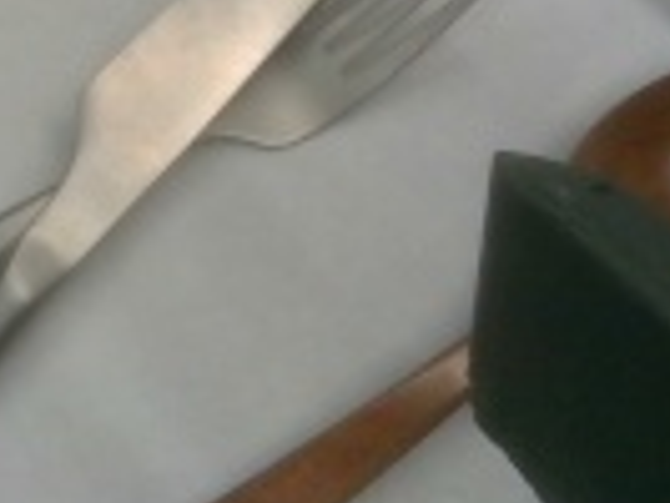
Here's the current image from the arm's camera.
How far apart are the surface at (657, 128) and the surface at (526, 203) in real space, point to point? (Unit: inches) 4.8 in
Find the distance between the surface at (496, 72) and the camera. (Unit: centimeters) 22.3 cm
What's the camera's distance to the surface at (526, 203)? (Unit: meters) 0.096 m
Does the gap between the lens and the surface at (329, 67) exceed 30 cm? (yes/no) No
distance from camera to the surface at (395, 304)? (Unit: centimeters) 20.4 cm
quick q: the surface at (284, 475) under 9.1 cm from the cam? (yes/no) No
